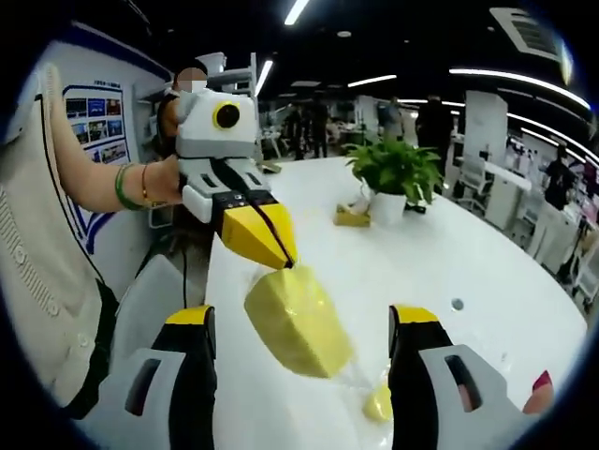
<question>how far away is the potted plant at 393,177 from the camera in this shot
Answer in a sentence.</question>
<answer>The potted plant at 393,177 appears at a camera distance of 559 mm.</answer>
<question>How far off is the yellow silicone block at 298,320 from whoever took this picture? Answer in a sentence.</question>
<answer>Seen from the camera, the yellow silicone block at 298,320 lies at a depth of 111 mm.</answer>
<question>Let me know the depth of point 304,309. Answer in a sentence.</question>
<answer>From the lens, point 304,309 is about 116 mm away.</answer>
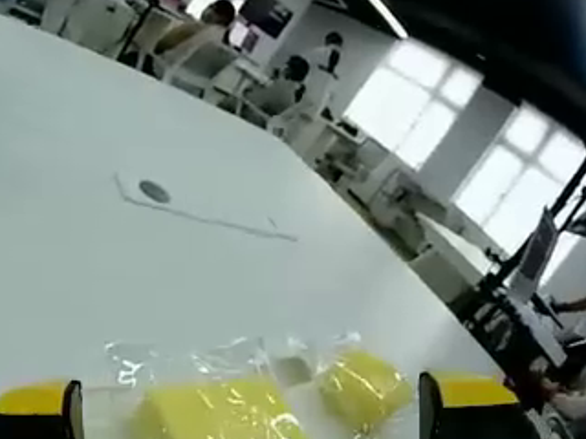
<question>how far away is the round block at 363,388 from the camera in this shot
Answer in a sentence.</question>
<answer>The round block at 363,388 appears at a camera distance of 299 mm.</answer>
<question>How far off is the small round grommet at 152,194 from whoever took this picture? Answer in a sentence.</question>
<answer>Seen from the camera, the small round grommet at 152,194 lies at a depth of 419 mm.</answer>
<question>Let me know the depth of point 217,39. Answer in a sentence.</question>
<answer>From the lens, point 217,39 is about 2403 mm away.</answer>
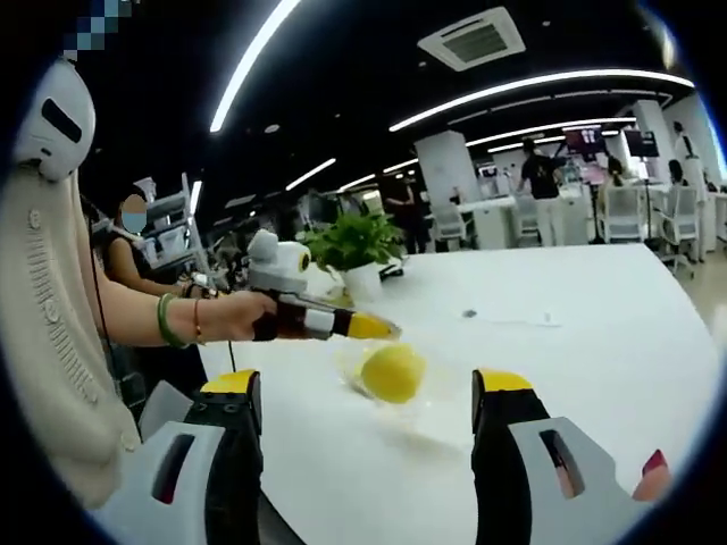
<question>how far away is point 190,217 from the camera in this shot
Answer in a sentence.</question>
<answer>Point 190,217 appears at a camera distance of 1908 mm.</answer>
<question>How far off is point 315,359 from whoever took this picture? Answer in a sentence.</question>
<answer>Seen from the camera, point 315,359 lies at a depth of 577 mm.</answer>
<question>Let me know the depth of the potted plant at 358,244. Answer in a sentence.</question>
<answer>From the lens, the potted plant at 358,244 is about 838 mm away.</answer>
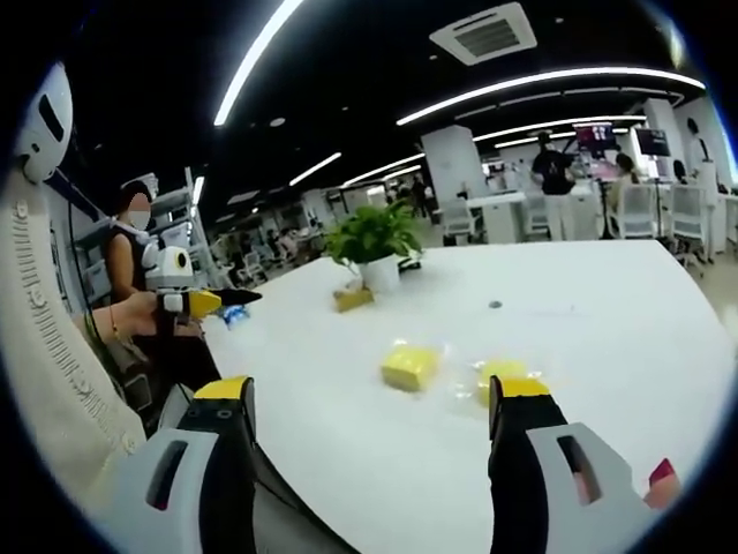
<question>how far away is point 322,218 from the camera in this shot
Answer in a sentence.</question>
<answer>Point 322,218 appears at a camera distance of 5387 mm.</answer>
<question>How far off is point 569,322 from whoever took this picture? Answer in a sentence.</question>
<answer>Seen from the camera, point 569,322 lies at a depth of 387 mm.</answer>
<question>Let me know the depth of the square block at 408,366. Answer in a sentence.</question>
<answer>From the lens, the square block at 408,366 is about 404 mm away.</answer>
